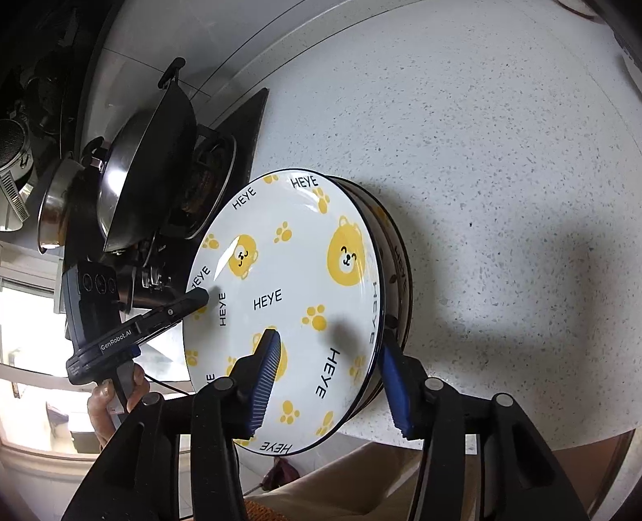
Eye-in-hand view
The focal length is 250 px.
Depth-wise, of the spot at x=456, y=229 and the spot at x=235, y=241, the nearer is the spot at x=456, y=229.
Depth-wise, of the spot at x=289, y=430 and the spot at x=422, y=258, the nearer is the spot at x=289, y=430.
The spot at x=452, y=113 and the spot at x=408, y=136 are 1.8 inches apart.
From the viewpoint of this photo, the spot at x=408, y=136 is 7.4 inches away.
